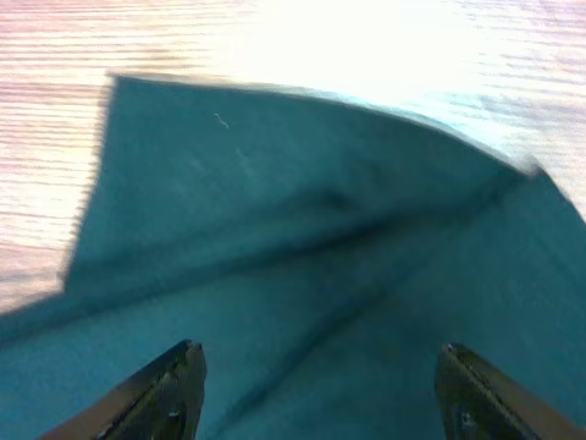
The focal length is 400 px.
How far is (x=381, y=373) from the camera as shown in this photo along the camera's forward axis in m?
0.193

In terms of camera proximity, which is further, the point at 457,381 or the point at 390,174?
the point at 390,174

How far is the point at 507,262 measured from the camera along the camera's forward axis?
0.182 metres

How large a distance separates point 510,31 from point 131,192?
20.7 cm

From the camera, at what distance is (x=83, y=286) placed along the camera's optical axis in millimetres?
220

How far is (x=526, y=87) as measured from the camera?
0.181 metres

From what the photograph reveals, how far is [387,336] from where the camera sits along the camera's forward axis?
193 millimetres

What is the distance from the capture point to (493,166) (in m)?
0.183

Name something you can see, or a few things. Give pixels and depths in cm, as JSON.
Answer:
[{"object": "cloth", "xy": [335, 245], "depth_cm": 19.6}]

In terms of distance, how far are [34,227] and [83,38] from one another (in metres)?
0.108

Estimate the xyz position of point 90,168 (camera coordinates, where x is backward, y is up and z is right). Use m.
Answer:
(-0.223, 0.028, -0.110)

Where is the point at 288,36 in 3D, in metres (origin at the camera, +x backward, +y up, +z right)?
(-0.200, 0.093, -0.002)

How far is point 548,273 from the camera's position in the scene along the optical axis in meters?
0.179

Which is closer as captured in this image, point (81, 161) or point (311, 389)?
point (311, 389)

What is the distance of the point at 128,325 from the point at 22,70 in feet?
0.501

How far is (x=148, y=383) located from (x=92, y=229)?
0.570 ft

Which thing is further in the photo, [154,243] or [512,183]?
[154,243]

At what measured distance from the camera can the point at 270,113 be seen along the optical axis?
0.198m
